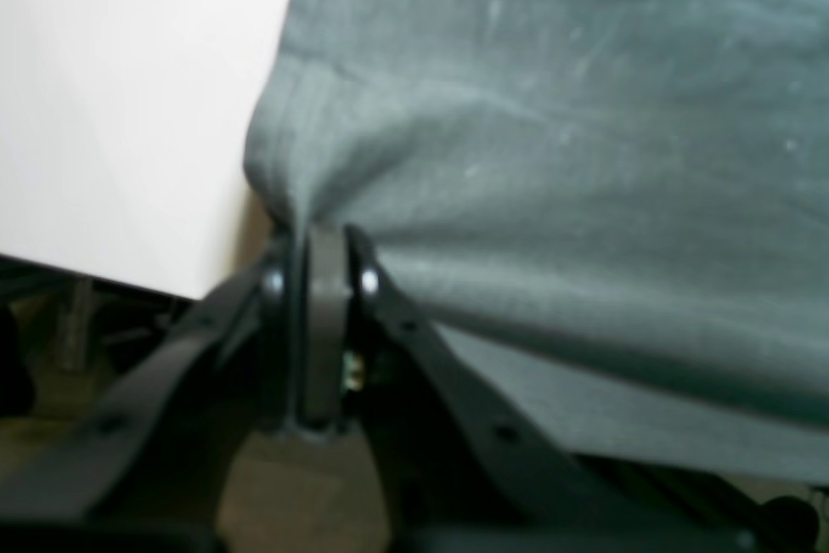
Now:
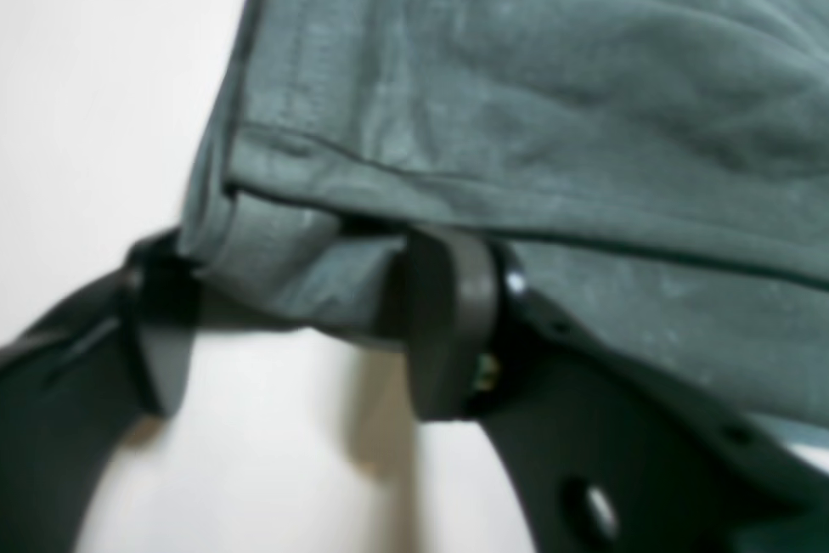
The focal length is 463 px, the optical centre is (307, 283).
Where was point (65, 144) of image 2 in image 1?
out of view
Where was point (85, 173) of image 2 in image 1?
out of view
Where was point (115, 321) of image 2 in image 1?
on the gripper
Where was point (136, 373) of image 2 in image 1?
on the gripper
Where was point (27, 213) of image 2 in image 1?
out of view
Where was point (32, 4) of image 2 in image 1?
out of view
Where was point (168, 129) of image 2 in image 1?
out of view
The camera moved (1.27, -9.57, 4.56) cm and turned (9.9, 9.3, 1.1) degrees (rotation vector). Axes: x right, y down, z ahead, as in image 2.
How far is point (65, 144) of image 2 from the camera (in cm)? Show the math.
In image 1: out of view, so can't triangulate
Depth ~ 11.7 cm
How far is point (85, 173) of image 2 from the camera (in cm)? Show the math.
In image 1: out of view, so can't triangulate
Depth ~ 11.7 cm
